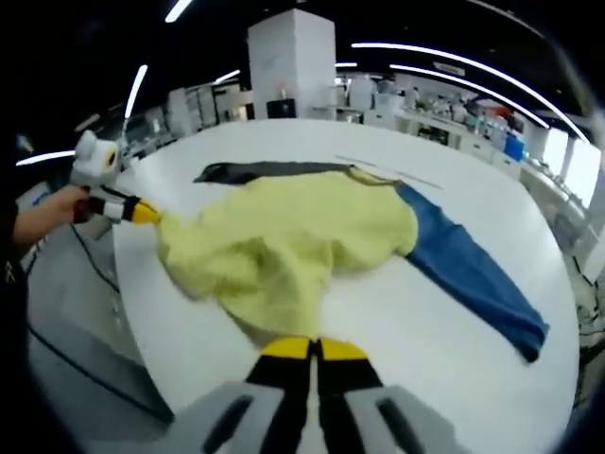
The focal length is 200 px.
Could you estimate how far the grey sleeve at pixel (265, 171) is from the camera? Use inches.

17.1in.

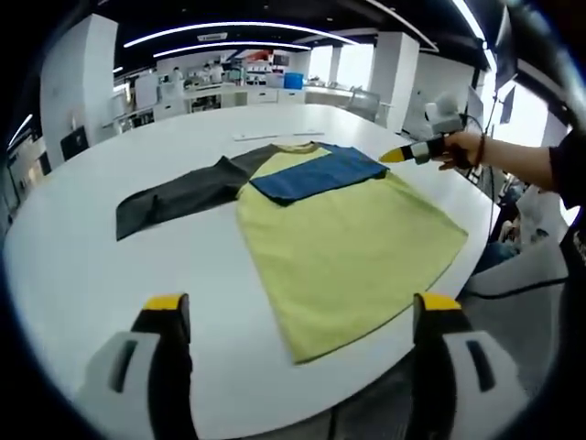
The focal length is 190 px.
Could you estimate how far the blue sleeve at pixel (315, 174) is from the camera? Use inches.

14.6in.

